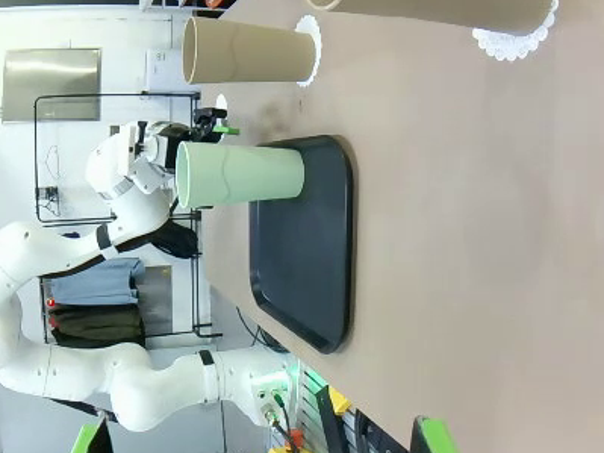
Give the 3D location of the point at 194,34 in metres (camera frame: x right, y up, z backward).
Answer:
(-0.124, 0.233, -0.619)

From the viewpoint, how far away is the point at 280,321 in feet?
2.614

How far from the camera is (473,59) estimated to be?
1.359 feet

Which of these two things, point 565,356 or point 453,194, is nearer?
point 565,356

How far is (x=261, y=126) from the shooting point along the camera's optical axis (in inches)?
34.48

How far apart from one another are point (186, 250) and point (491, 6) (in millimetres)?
4348

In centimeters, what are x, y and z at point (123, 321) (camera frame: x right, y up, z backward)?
(-142.2, -75.1, -413.5)

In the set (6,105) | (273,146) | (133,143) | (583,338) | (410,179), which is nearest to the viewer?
(583,338)

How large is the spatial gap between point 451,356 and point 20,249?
30.75 inches

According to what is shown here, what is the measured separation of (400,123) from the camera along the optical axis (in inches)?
20.35

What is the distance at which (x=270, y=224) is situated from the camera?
0.846 metres

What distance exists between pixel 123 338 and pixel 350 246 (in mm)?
3868

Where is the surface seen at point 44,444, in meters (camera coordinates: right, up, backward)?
(-2.301, -1.938, -4.232)

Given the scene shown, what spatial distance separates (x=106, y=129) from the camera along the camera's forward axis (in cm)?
415.8

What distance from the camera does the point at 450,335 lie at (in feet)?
1.484

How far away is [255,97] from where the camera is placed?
0.901m

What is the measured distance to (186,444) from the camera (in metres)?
5.008

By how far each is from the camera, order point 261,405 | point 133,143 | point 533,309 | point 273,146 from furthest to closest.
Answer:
point 261,405 → point 133,143 → point 273,146 → point 533,309

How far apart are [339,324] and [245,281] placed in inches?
15.41

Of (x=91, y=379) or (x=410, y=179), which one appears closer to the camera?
(x=410, y=179)

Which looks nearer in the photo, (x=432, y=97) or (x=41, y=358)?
(x=432, y=97)

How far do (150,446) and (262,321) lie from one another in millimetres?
4624

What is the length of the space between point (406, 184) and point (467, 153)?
90 mm
